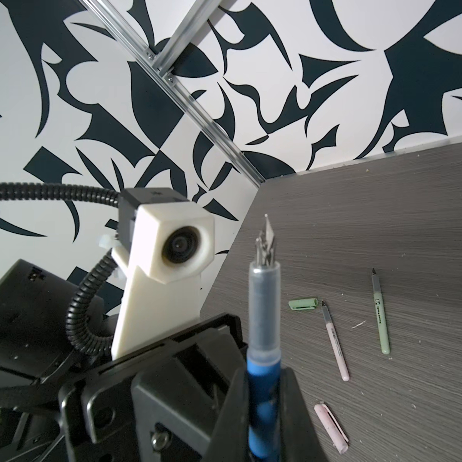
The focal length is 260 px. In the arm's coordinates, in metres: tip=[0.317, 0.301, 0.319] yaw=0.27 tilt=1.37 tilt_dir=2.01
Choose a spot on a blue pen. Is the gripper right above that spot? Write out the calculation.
Blue pen: pixel (263, 320)
Where the gripper would land: below the picture
Gap right in the picture ~ 0.017 m
Gap up in the picture ~ 0.008 m
Picture right, in the arm's axes = (cos(yaw), sin(yaw)) = (cos(0.27), sin(0.27)) = (0.964, 0.267)
Picture up, in the arm's axes = (-sin(yaw), cos(yaw)) = (-0.267, 0.964)
Move = gap right * picture right + gap up * picture up = 0.017 * (0.964, 0.267) + 0.008 * (-0.267, 0.964) = (0.014, 0.012) m
Target = tip + move = (0.317, 0.301) + (0.014, 0.012) = (0.331, 0.313) m
Distance to move = sqrt(0.014**2 + 0.012**2) = 0.018 m
Lined up (within 0.02 m)? 0.018 < 0.02, so yes
